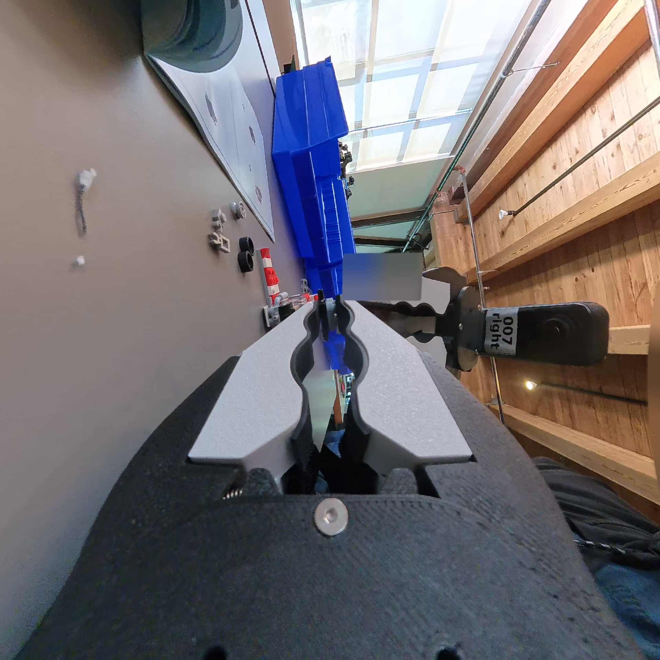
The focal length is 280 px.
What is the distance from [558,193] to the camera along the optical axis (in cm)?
319.5

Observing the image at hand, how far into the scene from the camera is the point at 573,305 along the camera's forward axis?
19.0 cm

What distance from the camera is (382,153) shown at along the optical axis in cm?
407.5

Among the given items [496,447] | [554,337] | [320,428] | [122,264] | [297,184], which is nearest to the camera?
[496,447]

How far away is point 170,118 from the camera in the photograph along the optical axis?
5.03 inches

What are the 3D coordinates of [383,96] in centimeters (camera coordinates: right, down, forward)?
(61.4, -268.0, 318.1)

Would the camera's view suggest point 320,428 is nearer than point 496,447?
No

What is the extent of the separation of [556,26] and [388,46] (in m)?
1.520

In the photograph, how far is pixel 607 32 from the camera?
215.4 centimetres

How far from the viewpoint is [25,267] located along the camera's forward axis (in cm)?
6.1

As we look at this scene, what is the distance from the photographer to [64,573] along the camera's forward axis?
60 mm

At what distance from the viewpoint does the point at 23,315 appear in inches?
2.33

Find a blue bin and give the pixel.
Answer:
[311, 149]

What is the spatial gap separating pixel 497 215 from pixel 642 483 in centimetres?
373.6

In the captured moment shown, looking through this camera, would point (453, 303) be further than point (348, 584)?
Yes

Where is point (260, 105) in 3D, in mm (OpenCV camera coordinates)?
(-83, -268, 331)

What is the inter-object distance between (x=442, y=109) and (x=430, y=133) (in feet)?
1.219

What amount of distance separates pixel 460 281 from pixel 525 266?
4.617 m
